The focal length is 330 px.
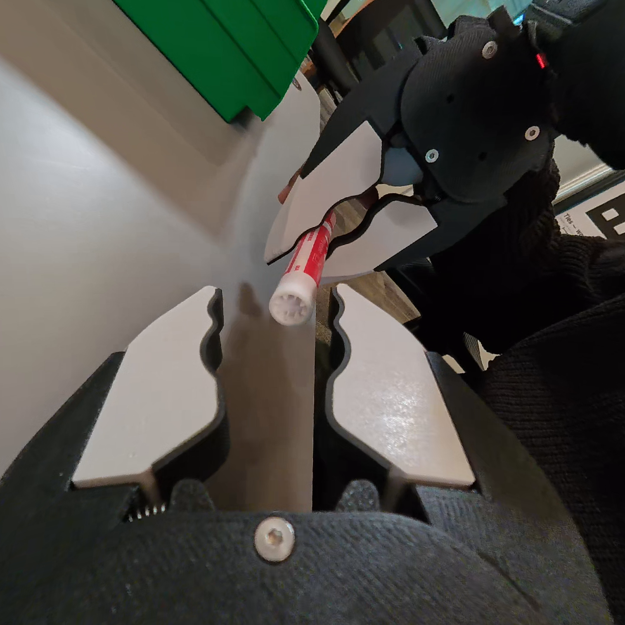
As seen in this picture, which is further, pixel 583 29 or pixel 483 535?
pixel 583 29

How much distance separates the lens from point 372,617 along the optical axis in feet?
0.14

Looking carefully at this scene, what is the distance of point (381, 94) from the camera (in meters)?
0.16

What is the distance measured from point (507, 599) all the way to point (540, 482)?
2.6 cm

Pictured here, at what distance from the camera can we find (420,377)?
0.287 ft

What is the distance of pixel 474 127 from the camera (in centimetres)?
16.0

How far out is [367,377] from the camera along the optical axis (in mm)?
86

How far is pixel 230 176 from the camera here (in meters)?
0.26

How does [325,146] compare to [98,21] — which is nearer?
[325,146]

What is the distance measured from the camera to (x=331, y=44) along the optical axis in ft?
6.62

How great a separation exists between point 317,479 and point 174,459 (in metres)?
0.21

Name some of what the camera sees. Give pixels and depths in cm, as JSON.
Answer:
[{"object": "green plastic bin", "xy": [192, 2], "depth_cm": 22.6}, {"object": "black chair", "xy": [390, 32], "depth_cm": 217.5}, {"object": "marker", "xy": [306, 263], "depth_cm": 15.4}, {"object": "pale grey tabletop", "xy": [13, 237], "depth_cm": 11.7}, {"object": "dark knitted sleeve", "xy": [591, 431], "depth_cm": 24.6}]

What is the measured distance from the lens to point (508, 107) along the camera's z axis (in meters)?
0.16

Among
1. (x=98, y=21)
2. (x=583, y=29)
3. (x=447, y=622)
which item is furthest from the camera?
(x=98, y=21)

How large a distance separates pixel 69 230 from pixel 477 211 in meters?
0.20

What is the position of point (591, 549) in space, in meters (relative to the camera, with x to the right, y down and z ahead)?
(0.160, 0.140, 0.213)

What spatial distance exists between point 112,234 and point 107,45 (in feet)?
0.50

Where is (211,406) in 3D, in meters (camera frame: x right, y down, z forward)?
(-0.024, 0.022, 0.074)
